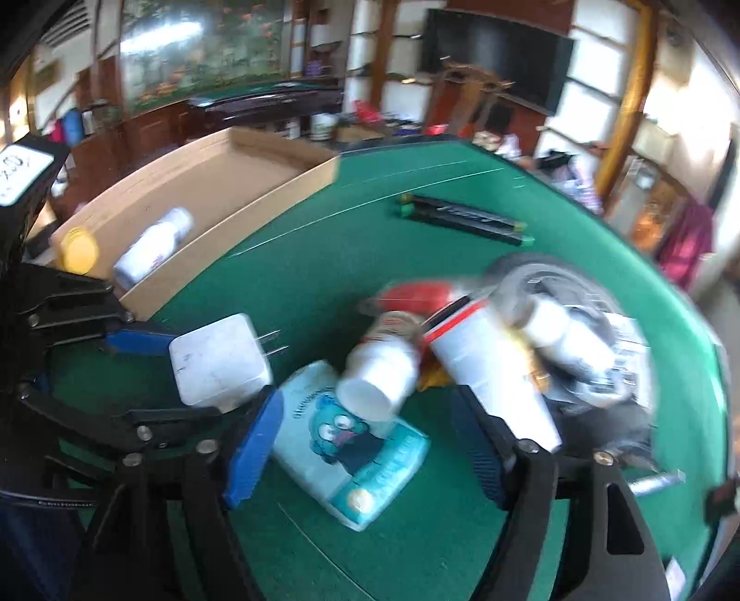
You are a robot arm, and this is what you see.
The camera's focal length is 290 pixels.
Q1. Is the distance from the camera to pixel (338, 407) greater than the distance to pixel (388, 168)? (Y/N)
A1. N

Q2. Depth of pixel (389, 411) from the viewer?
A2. approx. 5.1 inches

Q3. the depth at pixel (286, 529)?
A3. approx. 4.5 inches

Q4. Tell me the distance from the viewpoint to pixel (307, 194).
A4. approx. 12.0 inches

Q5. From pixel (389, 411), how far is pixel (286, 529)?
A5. approx. 3.4 inches

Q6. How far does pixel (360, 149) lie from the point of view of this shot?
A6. approx. 17.2 inches

